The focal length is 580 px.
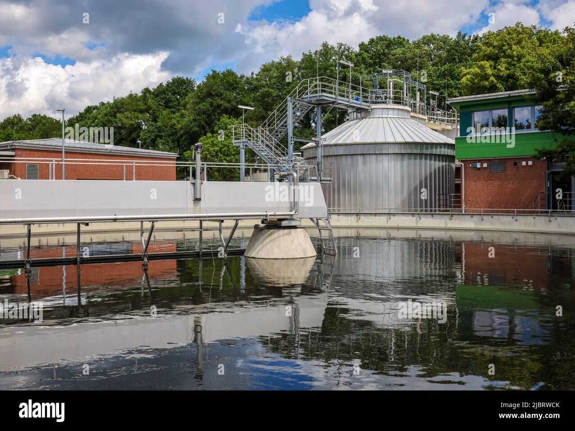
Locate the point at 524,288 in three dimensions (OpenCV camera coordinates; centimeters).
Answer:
(662, 205, 1610)

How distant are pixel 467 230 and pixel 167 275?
24.9 metres

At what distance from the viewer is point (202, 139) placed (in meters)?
72.0

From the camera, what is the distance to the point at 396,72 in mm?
59590

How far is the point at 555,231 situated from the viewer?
1399 inches

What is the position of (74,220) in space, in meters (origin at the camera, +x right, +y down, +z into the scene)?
(-6.87, 0.14, 18.58)

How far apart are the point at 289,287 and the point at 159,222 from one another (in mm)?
30824

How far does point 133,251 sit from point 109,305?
12527 millimetres

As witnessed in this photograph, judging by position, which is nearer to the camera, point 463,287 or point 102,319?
point 102,319

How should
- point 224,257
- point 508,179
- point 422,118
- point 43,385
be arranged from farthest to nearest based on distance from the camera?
point 422,118 > point 508,179 > point 224,257 > point 43,385

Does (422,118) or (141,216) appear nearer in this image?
(141,216)

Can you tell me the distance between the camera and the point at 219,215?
21.3 meters

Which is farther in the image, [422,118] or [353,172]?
[422,118]

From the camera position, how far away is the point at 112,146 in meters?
51.1

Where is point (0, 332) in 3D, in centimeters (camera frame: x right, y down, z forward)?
(-561, 229, 1129)

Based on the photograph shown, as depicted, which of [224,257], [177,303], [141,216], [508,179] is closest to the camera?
[177,303]

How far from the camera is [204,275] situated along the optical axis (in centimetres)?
1929

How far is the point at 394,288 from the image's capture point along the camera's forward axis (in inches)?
638

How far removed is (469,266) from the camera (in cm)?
2082

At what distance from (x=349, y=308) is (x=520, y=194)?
3079 cm

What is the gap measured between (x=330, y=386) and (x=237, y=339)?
308cm

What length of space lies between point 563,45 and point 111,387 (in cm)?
4499

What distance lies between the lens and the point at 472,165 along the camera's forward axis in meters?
42.2
